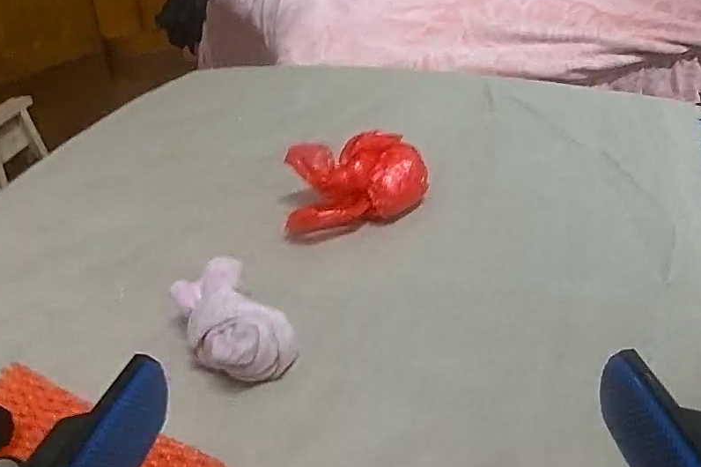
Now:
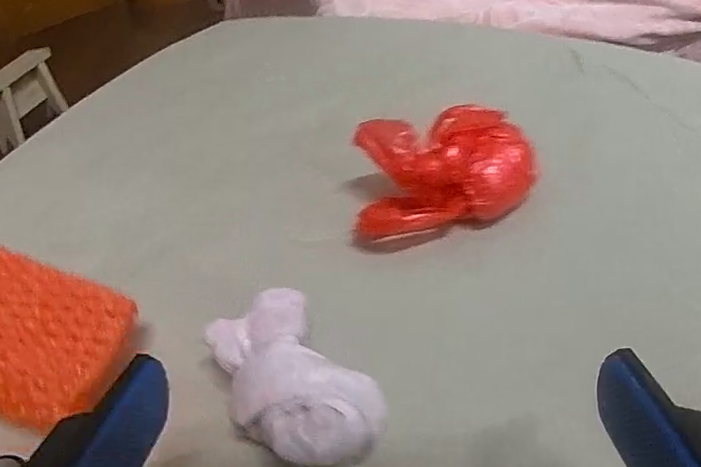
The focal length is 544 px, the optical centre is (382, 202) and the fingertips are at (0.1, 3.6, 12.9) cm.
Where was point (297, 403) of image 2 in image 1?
[228, 322]
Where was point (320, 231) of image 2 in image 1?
[260, 232]
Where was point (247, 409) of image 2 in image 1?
[196, 336]
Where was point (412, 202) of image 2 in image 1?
[329, 205]
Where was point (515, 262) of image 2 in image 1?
[410, 249]
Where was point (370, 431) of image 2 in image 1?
[280, 346]
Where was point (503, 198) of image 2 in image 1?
[399, 200]
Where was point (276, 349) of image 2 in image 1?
[217, 293]
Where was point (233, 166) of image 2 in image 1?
[196, 189]
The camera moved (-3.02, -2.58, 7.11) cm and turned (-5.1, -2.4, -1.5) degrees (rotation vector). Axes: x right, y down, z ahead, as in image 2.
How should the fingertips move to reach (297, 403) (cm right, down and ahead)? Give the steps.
In image 1: (228, 322)
Lens distortion: small
Corrected for the turn = (228, 322) rotated by (5.1, 2.4, 1.5) degrees = (252, 267)
Parallax in y = 267 - 403 = -136 px
Pixels from centre = 267 - 202 = 65 px
Depth = (focal length * move down - pixels from centre * move ahead) / parallax = (544 * (-2.58) - 65 * 7.11) / (-136) = (-1403.52 - 462.15) / (-136) = -1865.67 / (-136) = 13.7 cm
Right of the camera ≈ -2.3 cm
Down from the camera ≈ 5.4 cm
From the fingertips = (right, down, depth) - fingertips = (-2.3, 5.4, 13.7) - (0.1, 3.6, 12.9) = (-2.4, 1.8, 0.8) cm
Between the fingers? no
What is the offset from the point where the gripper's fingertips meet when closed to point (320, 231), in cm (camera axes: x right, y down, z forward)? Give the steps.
In image 1: (260, 232)
Lens distortion: small
Corrected for the turn = (260, 232) rotated by (5.1, 2.4, 1.5) degrees = (284, 181)
Parallax in y = 181 - 231 = -50 px
Pixels from centre = 181 - 202 = -21 px
Depth = (focal length * move down - pixels from centre * move ahead) / parallax = (544 * (-2.58) - (-21) * 7.11) / (-50) = (-1403.52 - (-149.31)) / (-50) = -1254.21 / (-50) = 25.1 cm
Right of the camera = (x - centre x) * depth / focal length = (320 - 382) * 25.1 / 544 = -2.9 cm
Down from the camera = (y - centre y) * depth / focal length = (231 - 202) * 25.1 / 544 = 1.3 cm
From the fingertips = (right, down, depth) - fingertips = (-2.9, 1.3, 25.1) - (0.1, 3.6, 12.9) = (-3.0, -2.3, 12.2) cm
Between the fingers? no
